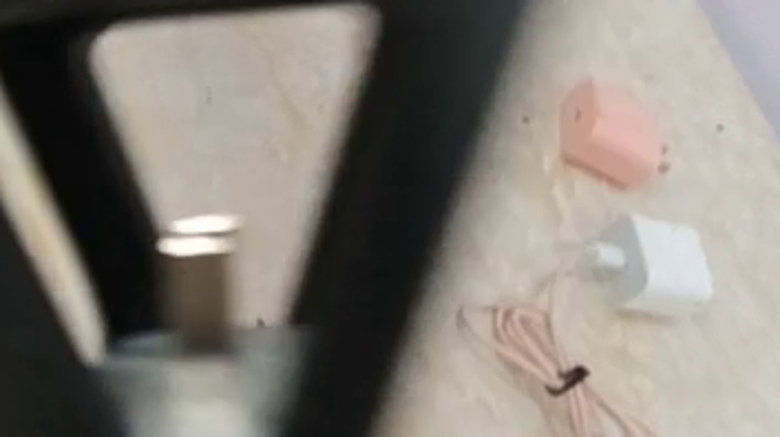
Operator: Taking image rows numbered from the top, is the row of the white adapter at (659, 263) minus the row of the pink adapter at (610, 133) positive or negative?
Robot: Positive
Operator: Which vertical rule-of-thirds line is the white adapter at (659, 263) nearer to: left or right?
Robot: Right
